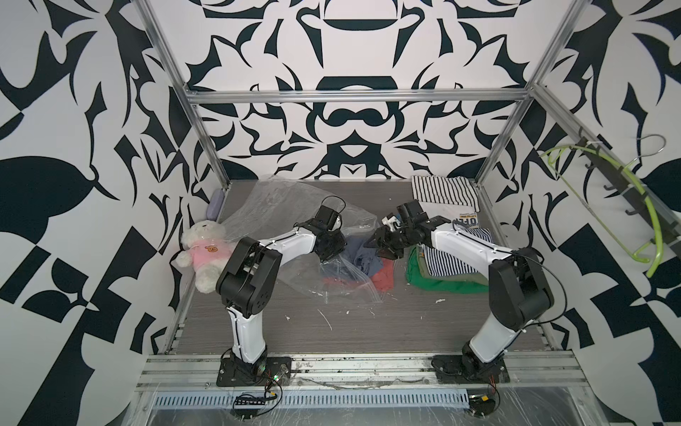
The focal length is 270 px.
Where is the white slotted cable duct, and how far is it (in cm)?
(285, 398), 71.4 cm
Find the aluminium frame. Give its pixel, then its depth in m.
(479, 388), 0.739 m
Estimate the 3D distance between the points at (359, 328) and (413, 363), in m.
0.18
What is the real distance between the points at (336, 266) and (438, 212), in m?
0.48
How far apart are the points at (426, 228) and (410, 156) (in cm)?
58.6
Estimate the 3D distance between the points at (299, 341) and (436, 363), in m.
0.40
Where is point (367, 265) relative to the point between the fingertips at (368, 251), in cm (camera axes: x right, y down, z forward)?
-0.3, 4.3, -0.8
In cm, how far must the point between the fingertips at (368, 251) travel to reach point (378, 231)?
8.9
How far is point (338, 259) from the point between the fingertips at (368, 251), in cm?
10.5
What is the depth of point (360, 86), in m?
0.93
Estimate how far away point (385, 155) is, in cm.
117.2
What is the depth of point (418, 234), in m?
0.68
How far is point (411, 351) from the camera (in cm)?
78.2
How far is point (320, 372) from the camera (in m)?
0.76
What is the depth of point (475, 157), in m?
1.18
